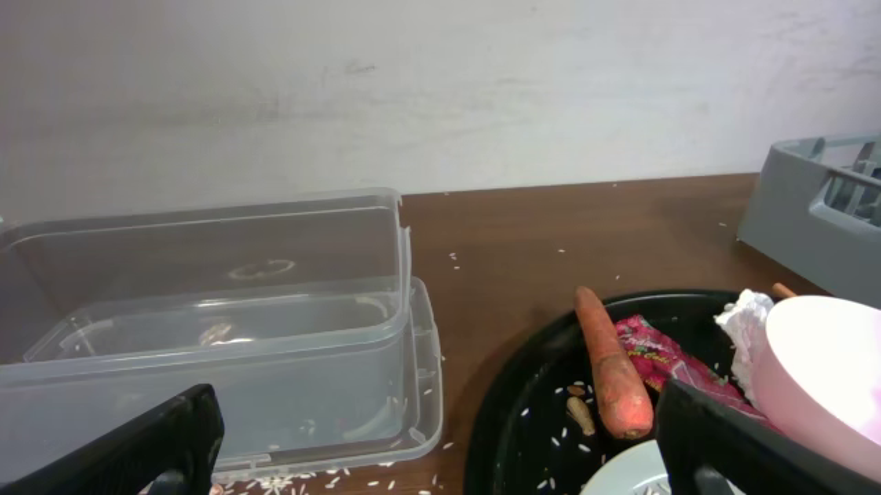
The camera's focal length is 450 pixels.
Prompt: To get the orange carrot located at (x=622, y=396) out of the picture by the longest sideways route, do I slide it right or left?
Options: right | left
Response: left

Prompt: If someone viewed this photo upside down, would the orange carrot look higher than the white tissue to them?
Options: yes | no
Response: yes

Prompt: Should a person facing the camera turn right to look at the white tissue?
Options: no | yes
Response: no

